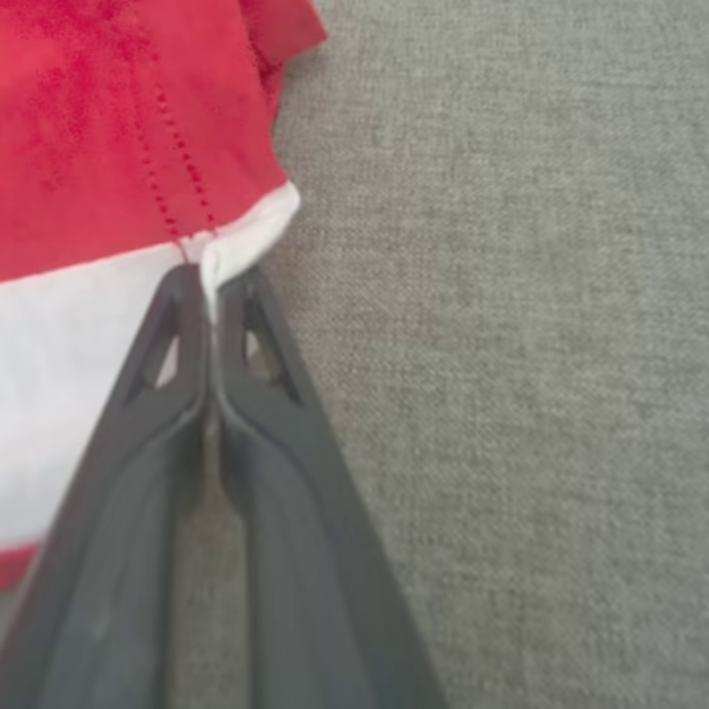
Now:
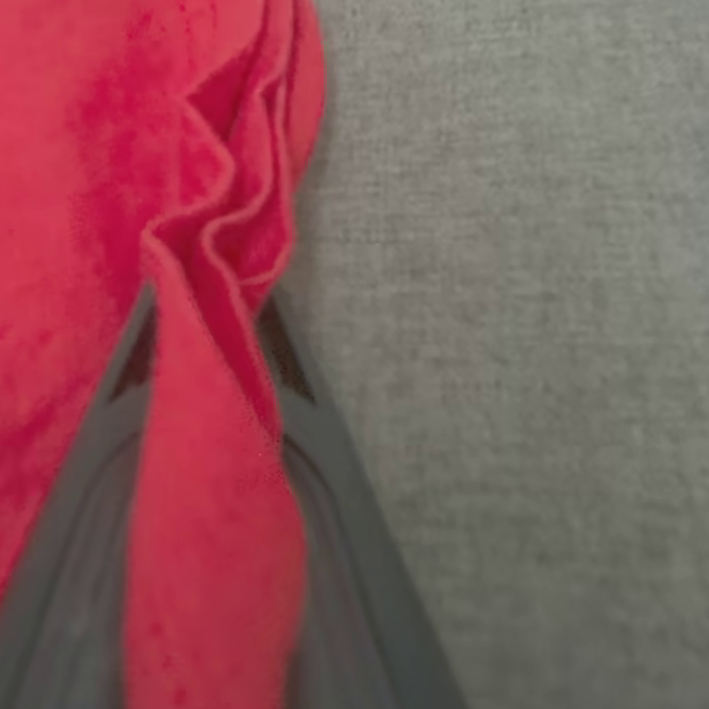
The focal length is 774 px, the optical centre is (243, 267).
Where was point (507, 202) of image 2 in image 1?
out of view
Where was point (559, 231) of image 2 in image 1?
out of view
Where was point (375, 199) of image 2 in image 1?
out of view
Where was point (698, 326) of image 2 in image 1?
out of view
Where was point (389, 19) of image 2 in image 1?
out of view
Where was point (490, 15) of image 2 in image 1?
out of view
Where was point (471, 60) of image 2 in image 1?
out of view
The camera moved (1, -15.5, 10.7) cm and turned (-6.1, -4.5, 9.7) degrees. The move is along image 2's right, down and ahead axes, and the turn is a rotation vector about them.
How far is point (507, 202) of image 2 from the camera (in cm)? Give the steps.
Match in image 1: out of view, so can't triangulate
Depth ≈ 10.2 cm
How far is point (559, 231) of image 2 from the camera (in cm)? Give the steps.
Match in image 1: out of view, so can't triangulate
Depth ≈ 9.8 cm
